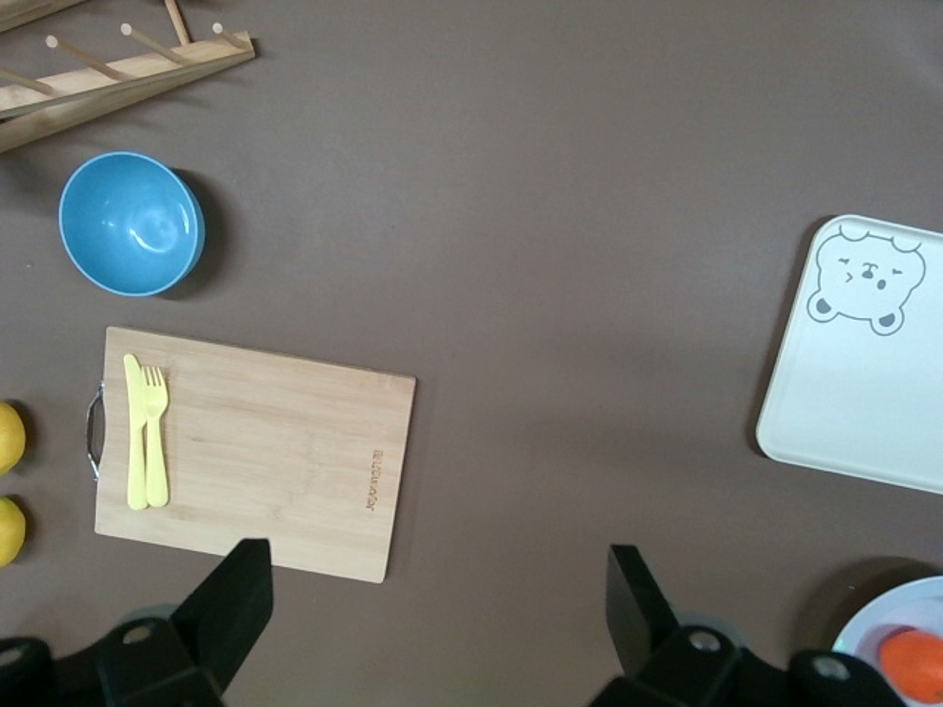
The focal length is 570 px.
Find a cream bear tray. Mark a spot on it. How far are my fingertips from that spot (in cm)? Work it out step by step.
Where the fingertips would meet: at (440, 575), depth ≈ 16.4 cm
Cream bear tray: at (852, 405), depth ≈ 61.1 cm
Forward = object depth - fingertip depth = 61.1 - 16.4 = 44.7 cm
Right of the fingertips ≈ 41.7 cm
Down from the fingertips ≈ -1.3 cm
Distance = √(forward² + right² + down²) = √(44.7² + 41.7² + (-1.3)²) = 61.1 cm
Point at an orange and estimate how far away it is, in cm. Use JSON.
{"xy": [911, 654], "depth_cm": 62.4}
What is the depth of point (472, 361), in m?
0.612
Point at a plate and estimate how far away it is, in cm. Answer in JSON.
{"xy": [911, 604], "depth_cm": 64.1}
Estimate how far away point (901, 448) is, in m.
0.618
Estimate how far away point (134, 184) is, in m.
0.558
